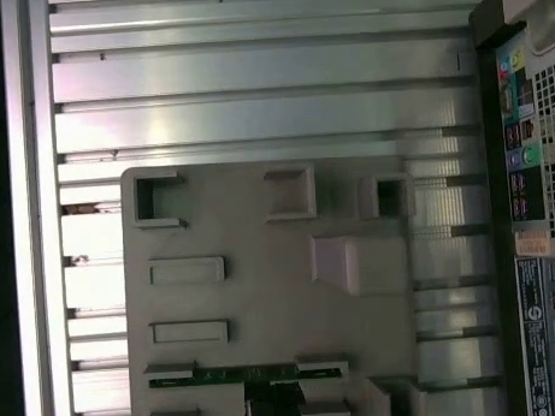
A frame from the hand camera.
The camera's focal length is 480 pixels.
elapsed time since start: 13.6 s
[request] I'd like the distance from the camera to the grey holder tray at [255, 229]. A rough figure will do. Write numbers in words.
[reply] fourteen inches
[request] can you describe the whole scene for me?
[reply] a grey moulded tray with raised holders and slots lies on a surface of silvery metal slats. a green circuit board-like part sits near the bottom of the tray. on the right there's what looks like the back of a computer, with colourful ports and a dark label.
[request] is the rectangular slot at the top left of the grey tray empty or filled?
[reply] it looks empty.
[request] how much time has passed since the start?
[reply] 13.6 seconds have passed since the start.
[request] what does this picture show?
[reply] a grey plastic holder tray with various slots sits on a ribbed metal surface, with what looks like computer hardware along the right edge.
